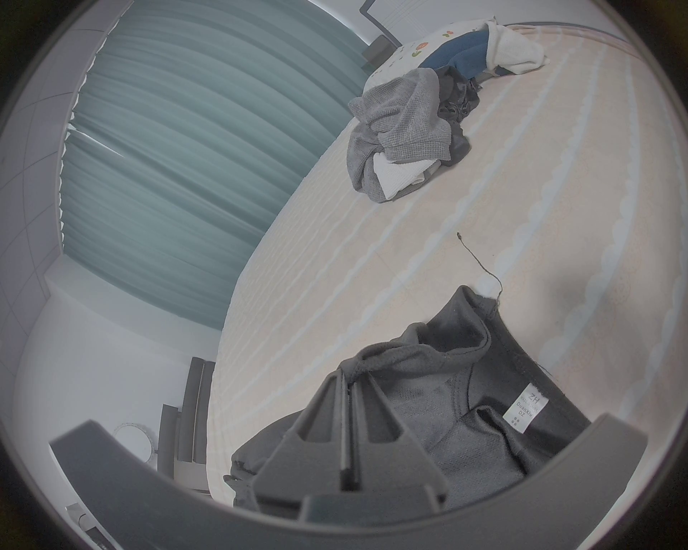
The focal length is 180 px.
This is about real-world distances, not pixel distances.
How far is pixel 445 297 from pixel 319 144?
1.45m

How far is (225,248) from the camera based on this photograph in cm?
151.2

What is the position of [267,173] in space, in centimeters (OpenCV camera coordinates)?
(-57.0, -75.9, 122.7)

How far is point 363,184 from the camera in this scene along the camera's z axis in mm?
333

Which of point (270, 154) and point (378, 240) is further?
point (270, 154)

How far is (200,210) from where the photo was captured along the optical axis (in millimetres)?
1240

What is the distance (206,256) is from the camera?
1506 millimetres

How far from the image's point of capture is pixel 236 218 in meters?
1.37

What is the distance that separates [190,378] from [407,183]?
2.56 meters

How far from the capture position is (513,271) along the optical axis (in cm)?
12.1

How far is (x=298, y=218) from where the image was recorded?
0.68 m

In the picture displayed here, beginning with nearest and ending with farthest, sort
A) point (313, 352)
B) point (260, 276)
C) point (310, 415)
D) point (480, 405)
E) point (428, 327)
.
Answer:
point (310, 415) → point (480, 405) → point (428, 327) → point (313, 352) → point (260, 276)

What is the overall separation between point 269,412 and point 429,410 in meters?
0.33

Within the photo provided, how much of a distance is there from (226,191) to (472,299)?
1628 mm

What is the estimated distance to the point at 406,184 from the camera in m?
0.24

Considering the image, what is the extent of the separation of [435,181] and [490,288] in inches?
6.80

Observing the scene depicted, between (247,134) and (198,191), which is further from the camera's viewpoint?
(198,191)

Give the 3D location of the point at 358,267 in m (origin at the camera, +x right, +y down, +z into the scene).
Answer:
(0.023, -0.012, 0.280)

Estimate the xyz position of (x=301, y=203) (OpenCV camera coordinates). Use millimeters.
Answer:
(-183, -312, 769)

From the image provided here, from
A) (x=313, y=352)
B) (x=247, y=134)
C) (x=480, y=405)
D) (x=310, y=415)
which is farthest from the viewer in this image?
(x=247, y=134)

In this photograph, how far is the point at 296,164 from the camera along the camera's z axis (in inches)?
48.91

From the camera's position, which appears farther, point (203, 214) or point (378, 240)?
point (203, 214)

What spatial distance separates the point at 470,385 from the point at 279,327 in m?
0.39
